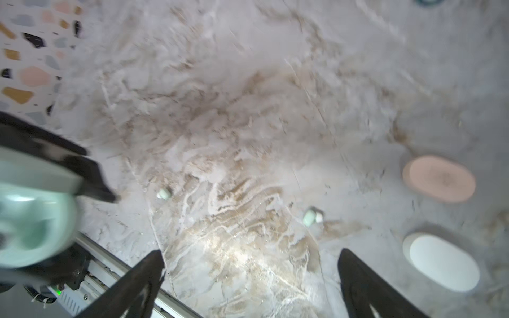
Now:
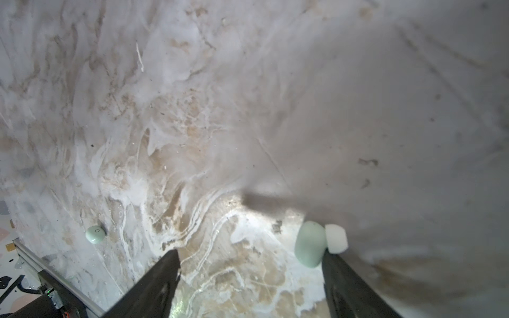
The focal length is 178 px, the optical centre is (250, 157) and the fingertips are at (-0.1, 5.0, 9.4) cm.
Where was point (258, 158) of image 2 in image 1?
[291, 176]
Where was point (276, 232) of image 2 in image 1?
[289, 207]
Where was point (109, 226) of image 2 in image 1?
[176, 192]
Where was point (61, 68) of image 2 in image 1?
[195, 103]
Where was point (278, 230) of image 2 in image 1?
[290, 206]
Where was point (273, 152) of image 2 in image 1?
[297, 175]
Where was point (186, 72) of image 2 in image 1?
[271, 136]
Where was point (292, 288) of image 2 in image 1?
[289, 234]
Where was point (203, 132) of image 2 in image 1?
[270, 159]
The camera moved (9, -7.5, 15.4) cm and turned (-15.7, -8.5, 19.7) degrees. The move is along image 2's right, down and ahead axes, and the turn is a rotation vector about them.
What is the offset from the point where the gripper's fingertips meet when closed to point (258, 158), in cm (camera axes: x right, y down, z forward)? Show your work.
Same point in image 1: (291, 176)
Lens distortion: small
With the camera's turn undone = (291, 176) rotated by (15.7, 8.5, -19.7) degrees = (316, 107)
Disparity in x = 316 - 258 = 58 px
Pixels from centre = 316 - 250 = 66 px
Depth = (focal length * move right - pixels from centre * move ahead) / disparity = (178 * 9 - 66 * 15.4) / 58 = (1602 - 1016.4) / 58 = 585.6 / 58 = 10.1 cm
Right of the camera = (x - centre x) * depth / focal length = (258 - 250) * 10.1 / 178 = 0.5 cm
Down from the camera = (y - centre y) * depth / focal length = (158 - 157) * 10.1 / 178 = 0.1 cm
Offset = (right, down, depth) - fingertips = (0.5, 0.1, 10.1) - (-0.1, 5.0, 9.4) = (0.6, -4.9, 0.7) cm
Would closing now pinch that exact spot? no
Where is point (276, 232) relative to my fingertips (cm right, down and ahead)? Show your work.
Same point in image 1: (289, 207)
Lens distortion: small
With the camera's turn undone = (289, 207) rotated by (15.7, 8.5, -19.7) degrees = (323, 138)
Disparity in y = 138 - 232 = -94 px
Pixels from centre = 138 - 157 = -19 px
Depth = (focal length * move down - pixels from centre * move ahead) / disparity = (178 * (-7.5) - (-19) * 15.4) / (-94) = (-1335 - (-292.6)) / (-94) = -1042.4 / (-94) = 11.1 cm
Right of the camera ≈ 1.6 cm
Down from the camera ≈ 4.4 cm
Offset = (right, down, depth) - fingertips = (1.6, 4.4, 11.1) - (-0.1, 5.0, 9.4) = (1.7, -0.6, 1.7) cm
Would closing now pinch that exact spot? no
